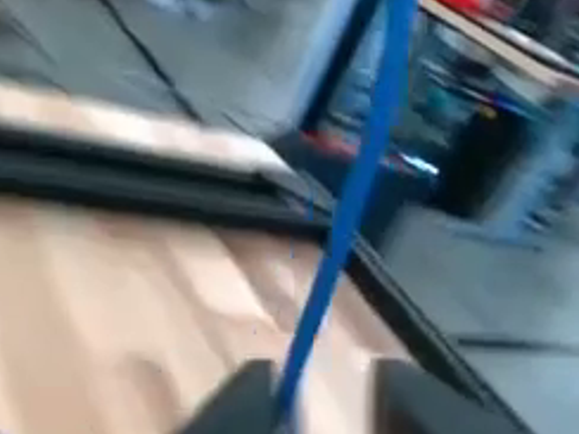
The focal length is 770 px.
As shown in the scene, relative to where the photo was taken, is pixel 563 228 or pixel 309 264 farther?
pixel 563 228

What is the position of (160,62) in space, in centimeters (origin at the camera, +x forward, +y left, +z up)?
(335.6, 56.6, 66.7)

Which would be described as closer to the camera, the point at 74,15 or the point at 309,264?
the point at 309,264

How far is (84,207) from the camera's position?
49.0 cm

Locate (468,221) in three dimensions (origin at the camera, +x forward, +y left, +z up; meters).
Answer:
(3.329, -0.764, -0.024)

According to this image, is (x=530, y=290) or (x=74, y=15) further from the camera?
(x=74, y=15)

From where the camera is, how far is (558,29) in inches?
133.70

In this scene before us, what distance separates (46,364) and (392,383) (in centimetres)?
29.1

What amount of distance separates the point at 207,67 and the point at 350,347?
3238 millimetres

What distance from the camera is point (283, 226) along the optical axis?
571mm

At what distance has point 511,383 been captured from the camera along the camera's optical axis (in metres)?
2.255

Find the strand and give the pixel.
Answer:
(326, 278)

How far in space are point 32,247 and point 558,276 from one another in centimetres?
309.6

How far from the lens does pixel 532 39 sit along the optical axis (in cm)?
336.0

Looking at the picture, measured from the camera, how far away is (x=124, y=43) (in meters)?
3.382

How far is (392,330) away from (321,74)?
1.948 m

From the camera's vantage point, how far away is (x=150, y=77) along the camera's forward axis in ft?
10.394

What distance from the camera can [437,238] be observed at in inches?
119.70
